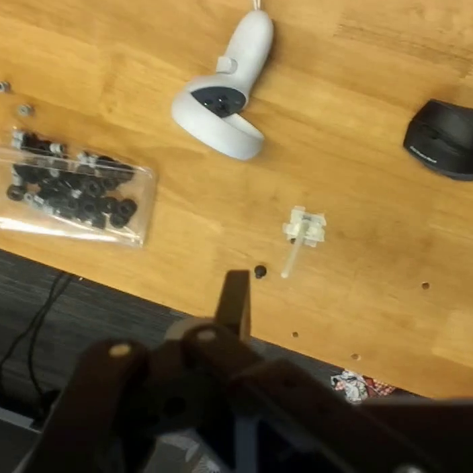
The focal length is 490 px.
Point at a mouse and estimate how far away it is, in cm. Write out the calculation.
Position in the image: (457, 141)
Endpoints: (451, 178), (467, 107)
Apparent size = √((467 − 451)² + (178 − 107)²) = 73 px
True size ≈ 6.7 cm
Distance = focal length × true size ÷ apparent size = 490 × 6.7 ÷ 73 = 45.0 cm
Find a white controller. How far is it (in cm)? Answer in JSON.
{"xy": [209, 102], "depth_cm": 48.3}
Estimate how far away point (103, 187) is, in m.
0.58
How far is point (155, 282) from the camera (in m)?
0.64
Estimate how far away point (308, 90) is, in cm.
50.1
